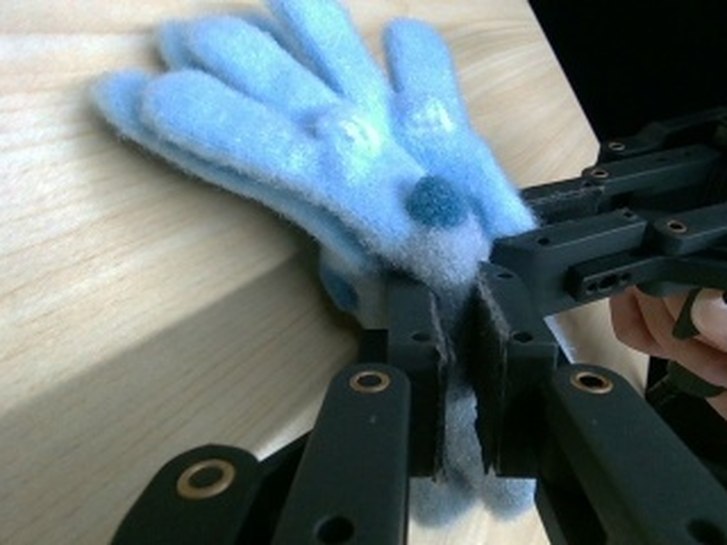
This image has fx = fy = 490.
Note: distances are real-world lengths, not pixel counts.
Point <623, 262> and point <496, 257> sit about 0.038 m from each other.
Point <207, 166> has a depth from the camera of 0.092 m.
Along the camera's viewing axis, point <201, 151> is 0.081 m out.
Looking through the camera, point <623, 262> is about 0.114 m away.
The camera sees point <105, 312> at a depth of 0.087 m.
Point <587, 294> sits 0.105 m from the camera.
